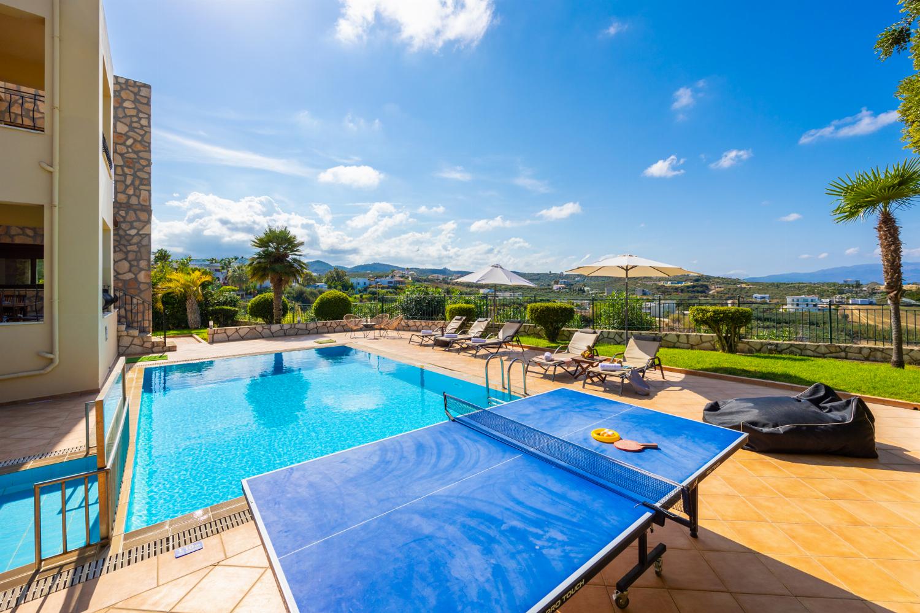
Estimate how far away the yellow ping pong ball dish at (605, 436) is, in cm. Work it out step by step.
Opposite edges: (590, 433), (621, 438)
Real size ~ 24.5 cm
Apparent size = sqrt((621 - 590)**2 + (438 - 433)**2) = 31 px
Focal length ~ 380 px
Distance from the camera = focal length * real size / apparent size = 380 * 24.5 / 31 = 300.3 cm
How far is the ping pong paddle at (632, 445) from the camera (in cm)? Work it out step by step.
Opposite edges: (613, 442), (657, 448)
Real size ~ 32.7 cm
Apparent size = sqrt((657 - 613)**2 + (448 - 442)**2) = 44 px
Distance from the camera = focal length * real size / apparent size = 380 * 32.7 / 44 = 282.4 cm
